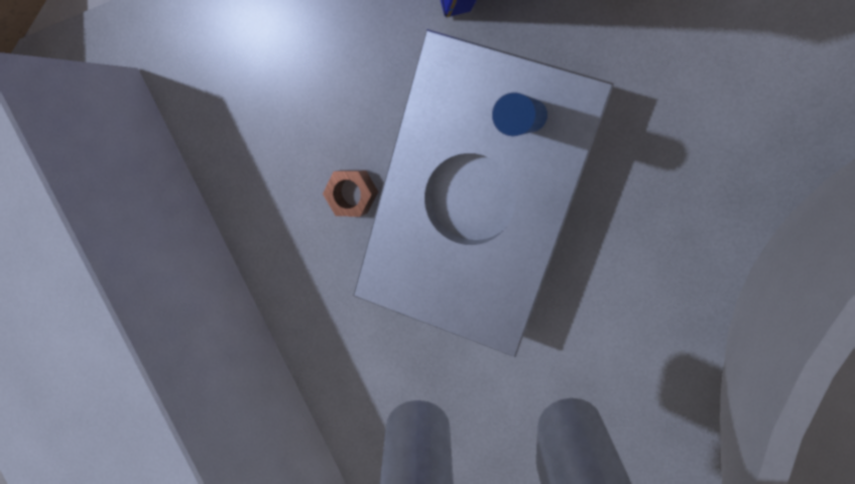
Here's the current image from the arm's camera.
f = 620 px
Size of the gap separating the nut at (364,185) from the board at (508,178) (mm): 6
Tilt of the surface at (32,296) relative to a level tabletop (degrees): 0
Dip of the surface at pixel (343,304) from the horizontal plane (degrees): 0
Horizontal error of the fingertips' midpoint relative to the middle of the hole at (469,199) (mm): 36
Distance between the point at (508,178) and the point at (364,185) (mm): 41
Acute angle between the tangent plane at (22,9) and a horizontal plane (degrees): 90
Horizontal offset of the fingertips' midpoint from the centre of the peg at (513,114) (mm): 53
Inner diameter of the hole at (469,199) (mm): 23
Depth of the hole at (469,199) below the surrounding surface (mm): 7
